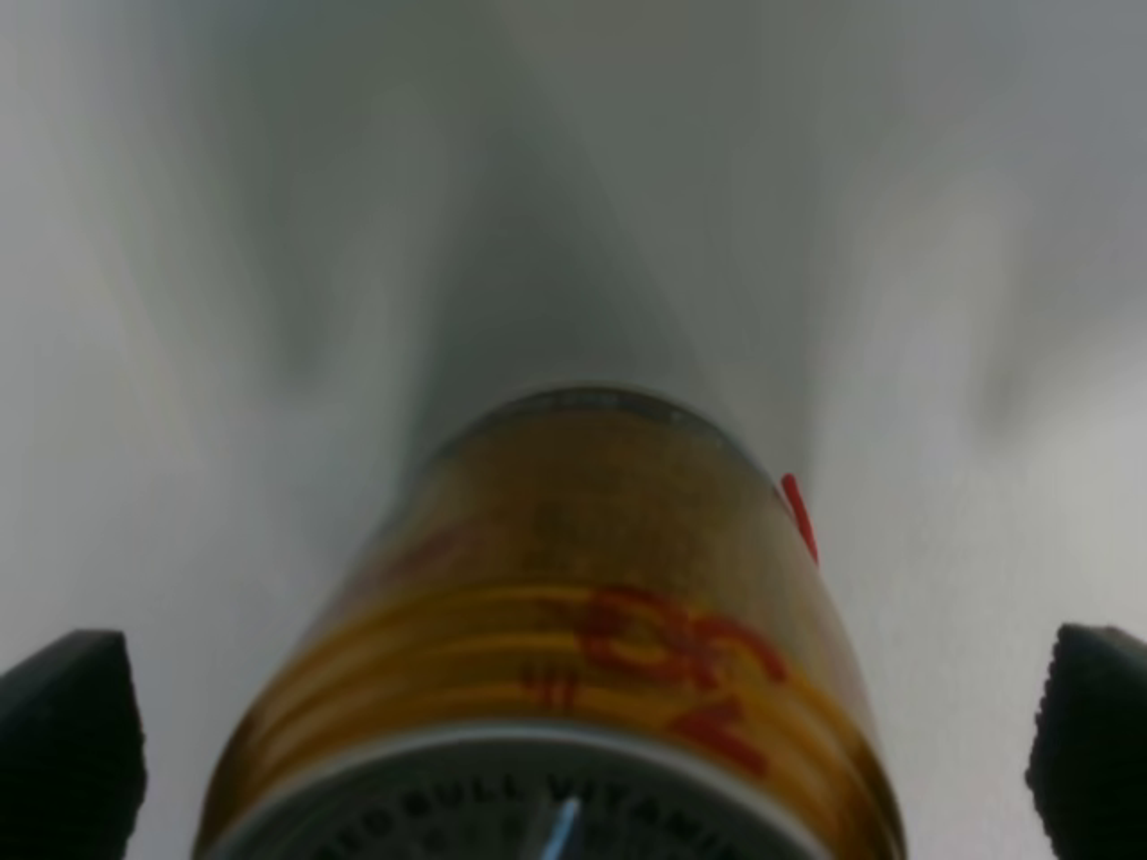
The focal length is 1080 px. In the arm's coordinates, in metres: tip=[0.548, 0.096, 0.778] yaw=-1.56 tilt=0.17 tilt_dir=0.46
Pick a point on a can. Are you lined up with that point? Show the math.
Can: at (592, 611)
Spot straight below the gripper: (621, 567)
Gap right in the picture: about -0.001 m
Gap up in the picture: about 0.027 m (measured parallel to the ground, though from here the point appears below the landing spot)
Picture right, in the arm's axes = (cos(yaw), sin(yaw)) = (cos(-1.56), sin(-1.56)) = (0.011, -1.000)
Picture up, in the arm's axes = (-sin(yaw), cos(yaw)) = (1.000, 0.011)
Move = gap right * picture right + gap up * picture up = -0.001 * (0.011, -1.000) + 0.027 * (1.000, 0.011) = (0.027, 0.001) m
Goal = tip + move = (0.548, 0.096) + (0.027, 0.001) = (0.575, 0.097) m
Length of the move = sqrt(0.027^2 + 0.001^2) = 0.027 m
Lined up (within 0.02 m)? 0.027 >= 0.02, so no
